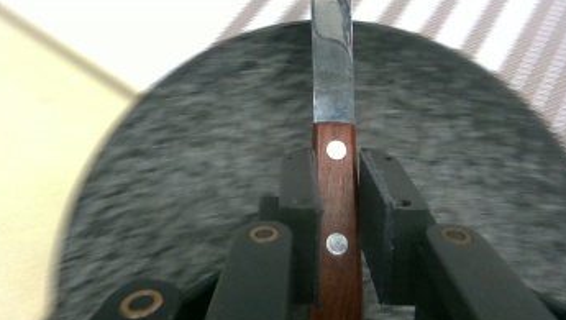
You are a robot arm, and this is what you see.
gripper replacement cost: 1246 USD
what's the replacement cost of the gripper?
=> 1246 USD
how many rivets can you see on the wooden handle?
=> two
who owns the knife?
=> Can't tell who owns it from the photo.
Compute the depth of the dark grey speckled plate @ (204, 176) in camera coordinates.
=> The dark grey speckled plate @ (204, 176) sits about 151 millimetres away.
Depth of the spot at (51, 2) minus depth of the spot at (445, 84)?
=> Looks like 49 millimetres.
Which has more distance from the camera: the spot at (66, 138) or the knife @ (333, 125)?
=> I think the spot at (66, 138).
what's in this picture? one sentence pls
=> A dark gripper is holding a knife by its wooden handle over a round, dark speckled surface.
